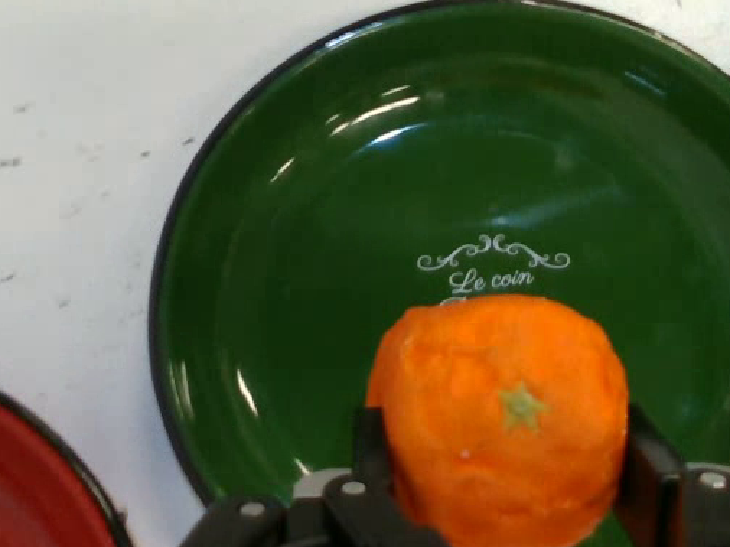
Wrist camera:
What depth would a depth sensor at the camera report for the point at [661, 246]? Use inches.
13 in
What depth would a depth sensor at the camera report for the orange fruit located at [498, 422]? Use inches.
6 in
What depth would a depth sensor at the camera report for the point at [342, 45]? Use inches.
13 in
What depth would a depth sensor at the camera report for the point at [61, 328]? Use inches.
13 in
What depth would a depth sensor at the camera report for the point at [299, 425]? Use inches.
12 in
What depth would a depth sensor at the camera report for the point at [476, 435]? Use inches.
6 in
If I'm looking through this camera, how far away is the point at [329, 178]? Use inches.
13 in
